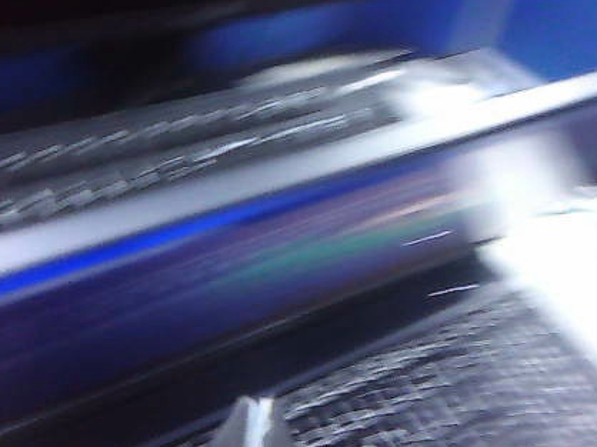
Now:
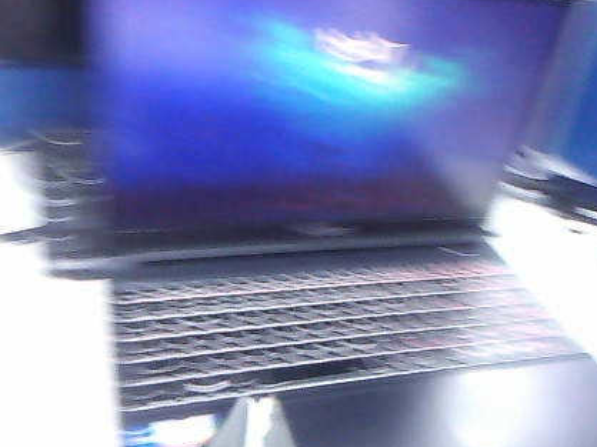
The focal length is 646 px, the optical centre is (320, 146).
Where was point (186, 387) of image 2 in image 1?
out of view
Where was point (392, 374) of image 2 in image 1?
out of view
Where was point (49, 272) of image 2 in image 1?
out of view
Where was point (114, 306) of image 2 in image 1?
out of view
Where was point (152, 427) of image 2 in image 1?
out of view
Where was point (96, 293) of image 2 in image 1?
out of view
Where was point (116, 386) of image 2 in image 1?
out of view
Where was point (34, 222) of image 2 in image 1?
out of view
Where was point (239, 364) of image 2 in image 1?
out of view
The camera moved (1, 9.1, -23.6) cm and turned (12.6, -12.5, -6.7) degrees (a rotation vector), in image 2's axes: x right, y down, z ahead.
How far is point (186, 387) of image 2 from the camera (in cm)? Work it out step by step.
Match in image 1: out of view, so can't triangulate
Estimated depth ≈ 39.3 cm
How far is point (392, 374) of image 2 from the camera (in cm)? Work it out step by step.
Match in image 1: out of view, so can't triangulate
Estimated depth ≈ 43.1 cm
